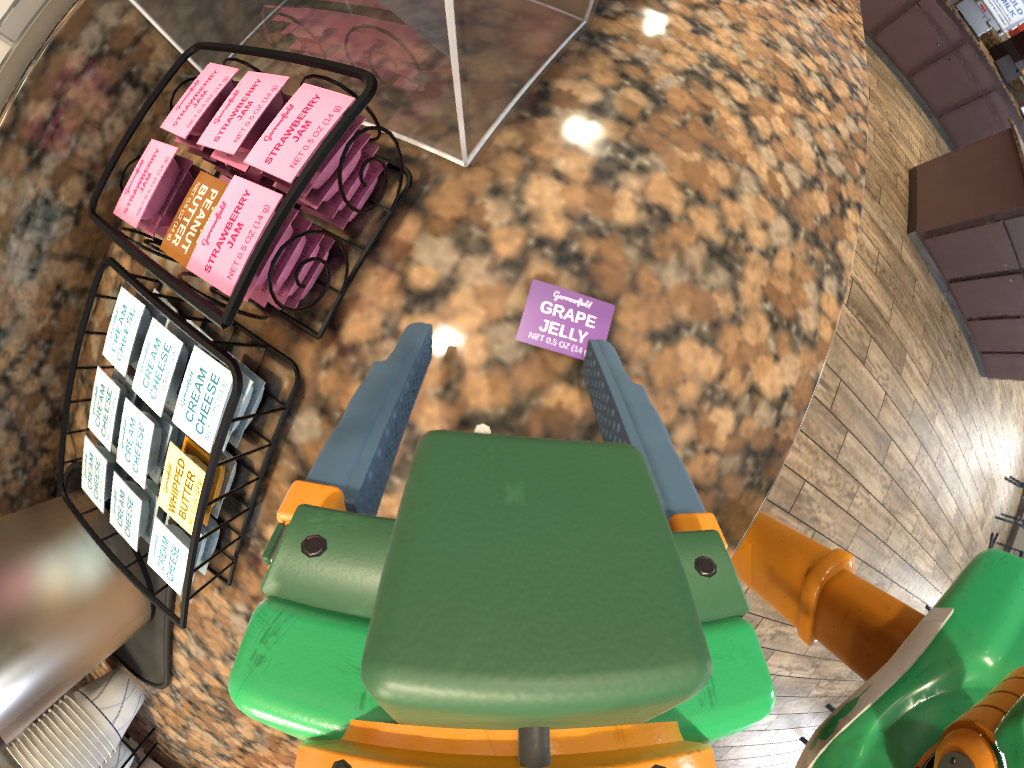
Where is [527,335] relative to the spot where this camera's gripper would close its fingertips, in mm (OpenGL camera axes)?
(10, 11, -46)

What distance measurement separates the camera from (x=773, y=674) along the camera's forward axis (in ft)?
4.280

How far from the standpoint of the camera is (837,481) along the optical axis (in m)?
1.250

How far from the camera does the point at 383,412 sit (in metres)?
0.105

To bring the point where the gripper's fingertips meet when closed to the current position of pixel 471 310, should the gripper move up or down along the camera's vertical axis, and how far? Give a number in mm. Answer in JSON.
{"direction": "up", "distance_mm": 28}

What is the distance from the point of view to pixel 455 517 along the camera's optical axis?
3.8 cm

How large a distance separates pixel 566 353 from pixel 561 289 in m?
0.037

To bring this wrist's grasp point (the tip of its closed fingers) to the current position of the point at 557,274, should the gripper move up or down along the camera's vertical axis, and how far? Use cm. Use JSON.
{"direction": "up", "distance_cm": 5.1}

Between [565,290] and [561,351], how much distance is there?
3.5cm

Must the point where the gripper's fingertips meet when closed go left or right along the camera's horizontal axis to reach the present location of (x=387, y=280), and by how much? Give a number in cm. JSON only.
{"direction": "left", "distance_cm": 7.5}

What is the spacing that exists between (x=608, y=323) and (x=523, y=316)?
0.049 metres

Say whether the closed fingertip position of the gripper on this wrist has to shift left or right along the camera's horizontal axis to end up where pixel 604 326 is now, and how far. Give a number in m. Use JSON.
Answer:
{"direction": "right", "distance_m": 0.054}

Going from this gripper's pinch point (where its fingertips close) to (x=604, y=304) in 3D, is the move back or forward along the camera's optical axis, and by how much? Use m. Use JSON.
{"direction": "forward", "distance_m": 0.047}

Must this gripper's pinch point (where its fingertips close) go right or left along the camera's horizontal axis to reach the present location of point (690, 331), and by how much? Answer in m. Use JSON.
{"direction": "right", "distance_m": 0.119}

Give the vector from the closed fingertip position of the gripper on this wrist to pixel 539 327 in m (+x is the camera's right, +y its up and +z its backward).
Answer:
(0.017, 0.016, -0.046)

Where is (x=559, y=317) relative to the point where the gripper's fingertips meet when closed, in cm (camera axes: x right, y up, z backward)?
(2.8, 2.2, -4.6)

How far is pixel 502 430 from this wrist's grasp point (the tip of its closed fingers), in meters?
0.078

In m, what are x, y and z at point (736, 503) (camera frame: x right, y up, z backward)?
(0.167, -0.089, -0.245)

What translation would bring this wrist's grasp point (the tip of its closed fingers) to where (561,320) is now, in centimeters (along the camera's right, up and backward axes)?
(2.9, 2.0, -4.6)

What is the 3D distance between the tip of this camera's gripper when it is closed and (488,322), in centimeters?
6.5
